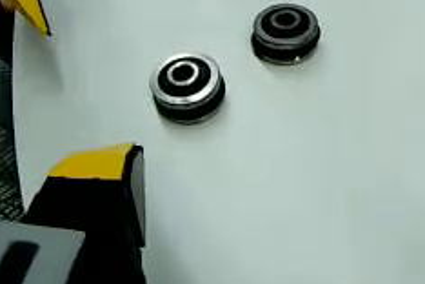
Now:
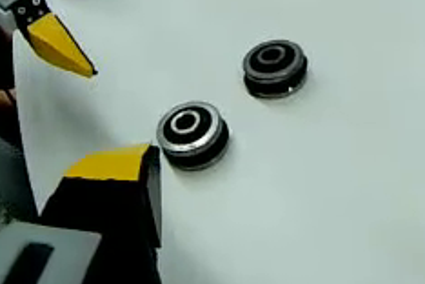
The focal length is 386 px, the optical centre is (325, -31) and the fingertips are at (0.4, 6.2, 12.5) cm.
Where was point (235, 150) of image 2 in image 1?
[232, 109]
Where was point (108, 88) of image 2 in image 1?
[102, 29]
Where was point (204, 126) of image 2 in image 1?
[202, 81]
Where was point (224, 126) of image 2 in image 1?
[222, 83]
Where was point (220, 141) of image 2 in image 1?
[217, 97]
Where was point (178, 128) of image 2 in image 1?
[175, 79]
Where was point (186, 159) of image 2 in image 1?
[179, 112]
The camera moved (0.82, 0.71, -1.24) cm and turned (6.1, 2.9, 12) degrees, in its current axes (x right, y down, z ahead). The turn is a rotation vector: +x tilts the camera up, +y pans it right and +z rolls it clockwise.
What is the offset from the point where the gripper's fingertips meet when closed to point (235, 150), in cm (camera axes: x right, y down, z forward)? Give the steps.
Same point in image 1: (232, 109)
Lens distortion: too large to triangulate
Depth by eye ≈ 20.4 cm
Right of the camera ≈ -5.3 cm
Down from the camera ≈ 10.5 cm
Offset = (right, down, depth) - fingertips = (-5.3, 10.5, 20.4) - (0.4, 6.2, 12.5) = (-5.7, 4.3, 7.9) cm
Is that point where the fingertips would close? no
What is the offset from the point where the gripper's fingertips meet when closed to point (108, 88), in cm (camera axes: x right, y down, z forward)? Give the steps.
Same point in image 1: (102, 29)
Lens distortion: too large to triangulate
Depth by eye ≈ 26.6 cm
Right of the camera ≈ -17.6 cm
Down from the camera ≈ 9.6 cm
Offset = (right, down, depth) - fingertips = (-17.6, 9.6, 26.6) - (0.4, 6.2, 12.5) = (-18.0, 3.4, 14.1) cm
Is that point where the fingertips would close? no
